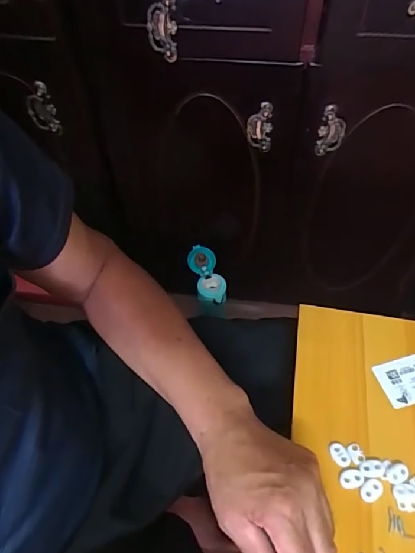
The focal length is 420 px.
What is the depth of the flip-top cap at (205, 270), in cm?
90.0
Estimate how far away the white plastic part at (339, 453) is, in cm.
40.3
